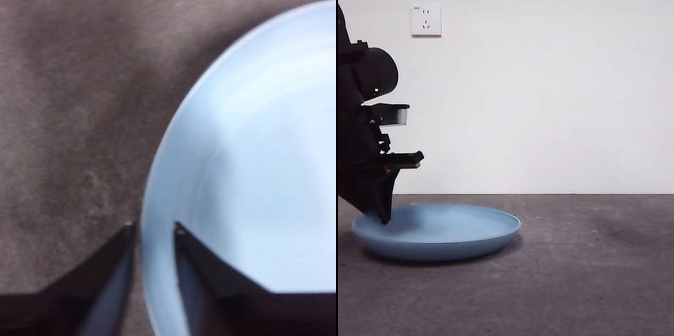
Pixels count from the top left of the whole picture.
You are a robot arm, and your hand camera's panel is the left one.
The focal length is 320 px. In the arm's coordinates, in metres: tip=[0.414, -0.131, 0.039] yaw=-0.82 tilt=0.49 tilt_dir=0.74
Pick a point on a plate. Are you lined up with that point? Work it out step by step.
Plate: pixel (262, 174)
Where the gripper would land: (154, 231)
Error right in the image ≈ 0.054 m
Error up in the image ≈ 0.026 m
Image right, in the arm's axes = (cos(yaw), sin(yaw)) = (cos(-0.82), sin(-0.82)) = (0.682, -0.731)
Image up, in the arm's axes = (-sin(yaw), cos(yaw)) = (0.731, 0.682)
Move = error right × image right + error up × image up = 0.054 × (0.682, -0.731) + 0.026 × (0.731, 0.682) = (0.056, -0.022) m
Target = tip + move = (0.414, -0.131) + (0.056, -0.022) = (0.470, -0.153) m
Length of the move = √(0.056² + (-0.022)²) = 0.060 m
Lined up (within 0.02 m)? 0.060 ≥ 0.02, so no
